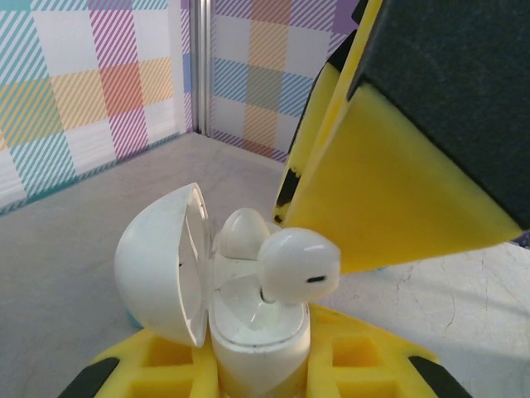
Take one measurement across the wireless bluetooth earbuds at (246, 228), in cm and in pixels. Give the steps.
True size ≈ 1.3 cm
Opposite edges: (230, 258), (256, 212)
Size in the image = √((256 - 230)² + (258 - 212)²) = 53 px
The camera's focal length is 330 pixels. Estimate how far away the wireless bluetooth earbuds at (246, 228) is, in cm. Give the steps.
Depth = focal length × true size / size in the image = 330 × 1.3 / 53 = 8.1 cm
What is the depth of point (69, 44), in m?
0.504
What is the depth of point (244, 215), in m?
0.081
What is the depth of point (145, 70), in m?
0.648
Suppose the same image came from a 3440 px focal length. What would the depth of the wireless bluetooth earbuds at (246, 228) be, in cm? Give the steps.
Depth = focal length × true size / size in the image = 3440 × 1.3 / 53 = 84.4 cm
